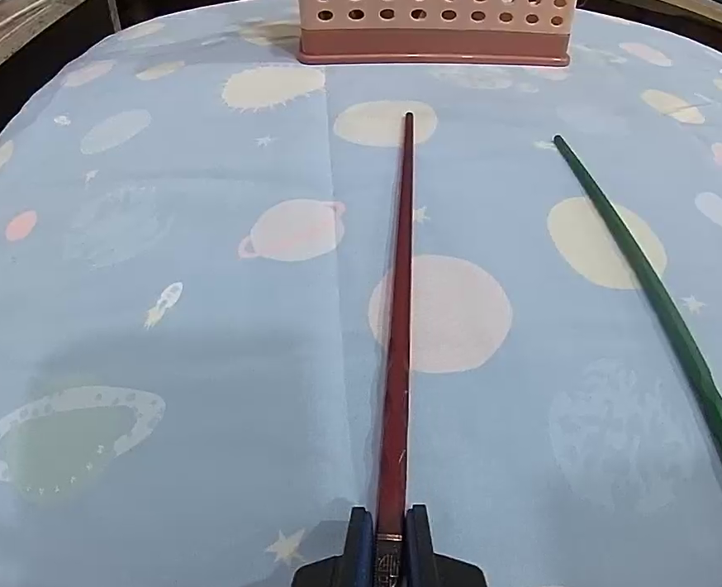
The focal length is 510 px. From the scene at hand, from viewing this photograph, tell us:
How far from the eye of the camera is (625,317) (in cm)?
16.4

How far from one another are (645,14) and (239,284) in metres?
0.748

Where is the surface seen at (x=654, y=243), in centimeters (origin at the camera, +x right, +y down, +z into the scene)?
(12.3, -2.6, 18.9)

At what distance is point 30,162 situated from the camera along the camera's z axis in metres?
0.258

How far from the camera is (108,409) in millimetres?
146

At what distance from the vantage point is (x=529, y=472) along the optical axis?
5.04 inches

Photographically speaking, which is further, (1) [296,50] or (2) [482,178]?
(1) [296,50]

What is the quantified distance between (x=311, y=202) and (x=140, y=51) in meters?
0.282

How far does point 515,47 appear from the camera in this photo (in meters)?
0.306

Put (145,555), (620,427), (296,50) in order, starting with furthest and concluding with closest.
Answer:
(296,50), (620,427), (145,555)

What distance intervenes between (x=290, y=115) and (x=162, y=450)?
0.186 meters

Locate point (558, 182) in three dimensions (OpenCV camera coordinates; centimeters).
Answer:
(8.7, -5.3, 21.5)

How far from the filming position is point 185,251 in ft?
0.625

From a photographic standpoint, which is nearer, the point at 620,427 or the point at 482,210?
the point at 620,427

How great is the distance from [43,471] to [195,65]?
288 millimetres

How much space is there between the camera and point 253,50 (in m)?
0.330

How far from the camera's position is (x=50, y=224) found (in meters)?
0.212

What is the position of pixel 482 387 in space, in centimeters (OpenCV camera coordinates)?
(3.6, 2.7, 14.7)

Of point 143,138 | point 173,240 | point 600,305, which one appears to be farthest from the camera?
point 143,138

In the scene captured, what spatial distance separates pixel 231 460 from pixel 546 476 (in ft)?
0.291

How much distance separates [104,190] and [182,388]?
13.1 centimetres

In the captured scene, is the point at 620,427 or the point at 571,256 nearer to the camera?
the point at 620,427

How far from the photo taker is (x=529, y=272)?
17.7 cm
